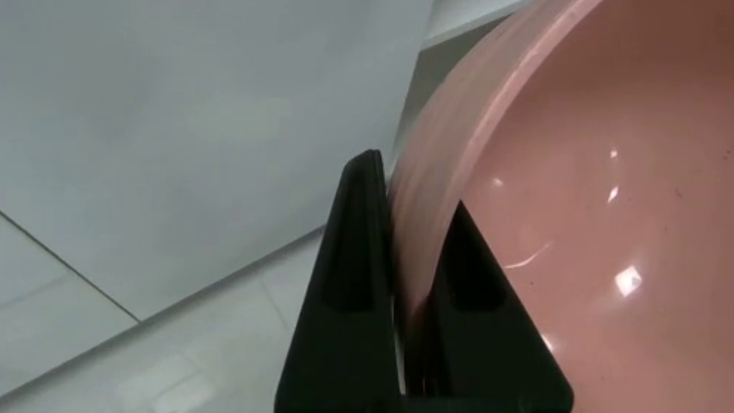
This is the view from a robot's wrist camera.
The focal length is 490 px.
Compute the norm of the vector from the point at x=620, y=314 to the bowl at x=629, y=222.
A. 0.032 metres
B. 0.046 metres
A
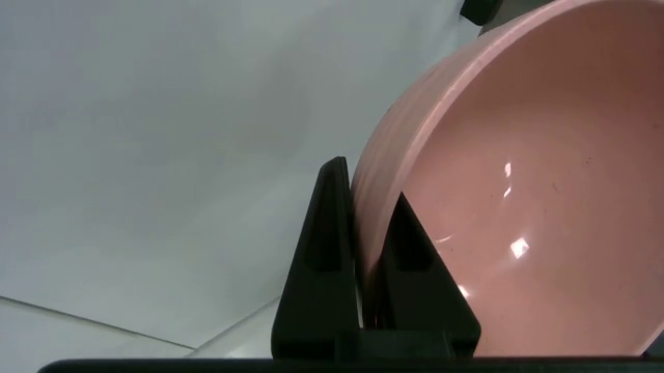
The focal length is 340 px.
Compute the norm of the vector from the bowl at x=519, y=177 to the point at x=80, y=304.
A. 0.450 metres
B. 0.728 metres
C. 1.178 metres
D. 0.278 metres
D
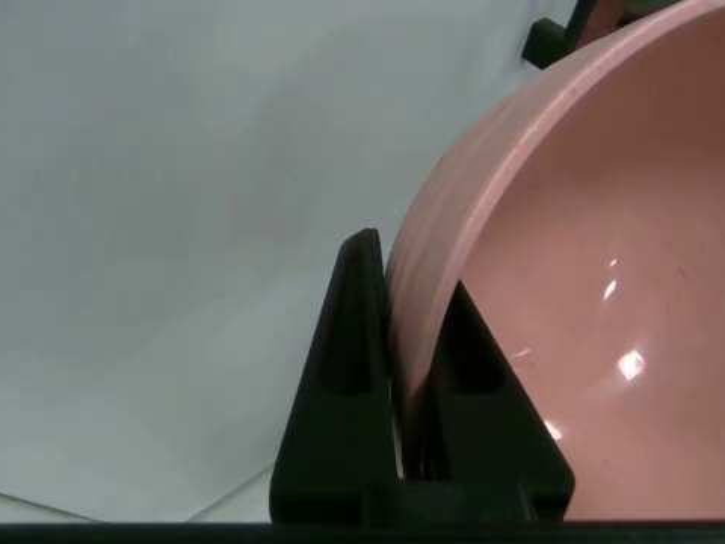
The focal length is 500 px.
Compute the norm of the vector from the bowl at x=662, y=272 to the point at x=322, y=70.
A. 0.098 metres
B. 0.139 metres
B
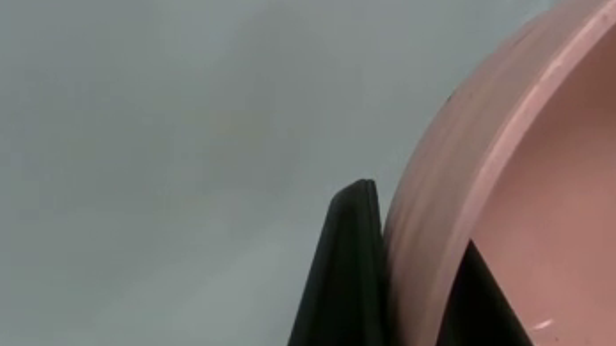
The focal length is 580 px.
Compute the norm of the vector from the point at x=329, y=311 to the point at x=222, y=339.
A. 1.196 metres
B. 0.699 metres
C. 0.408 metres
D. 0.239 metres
D
